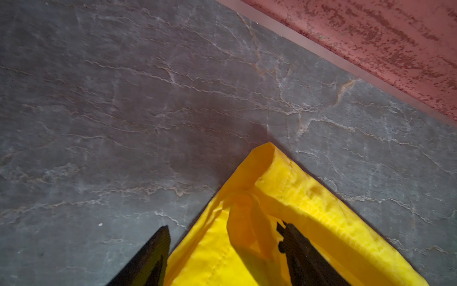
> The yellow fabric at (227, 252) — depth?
Roughly 13.3 centimeters.
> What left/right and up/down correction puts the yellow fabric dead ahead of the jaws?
0.2 centimeters to the right and 4.8 centimeters down.
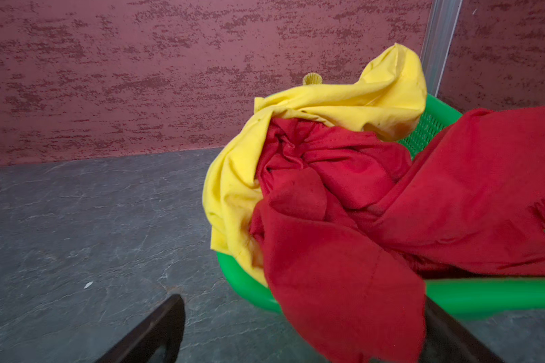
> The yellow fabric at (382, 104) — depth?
Roughly 19.1 centimeters.
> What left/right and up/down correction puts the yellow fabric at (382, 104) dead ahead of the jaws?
7.7 centimeters to the right and 5.2 centimeters up.
